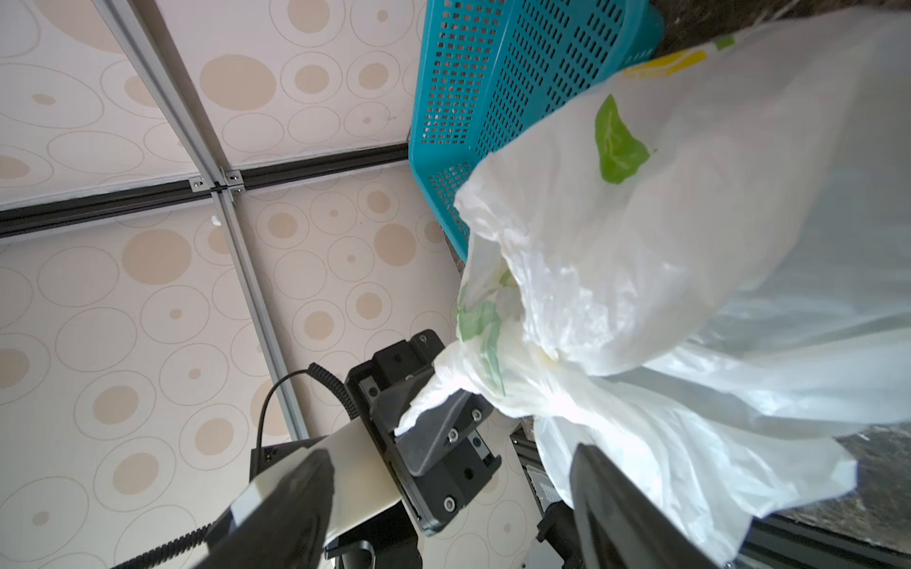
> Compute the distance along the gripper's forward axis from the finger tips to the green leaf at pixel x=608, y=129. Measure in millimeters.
approx. 69 mm
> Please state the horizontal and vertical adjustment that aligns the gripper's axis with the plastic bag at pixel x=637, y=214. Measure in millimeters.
right by 52 mm / up by 63 mm
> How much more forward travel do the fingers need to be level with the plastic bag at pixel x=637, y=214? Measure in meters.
approx. 0.028 m
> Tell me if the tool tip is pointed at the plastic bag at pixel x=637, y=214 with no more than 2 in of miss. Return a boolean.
false
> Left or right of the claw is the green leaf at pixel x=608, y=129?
right
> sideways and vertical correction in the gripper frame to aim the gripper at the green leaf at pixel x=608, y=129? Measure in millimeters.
right by 57 mm / up by 83 mm
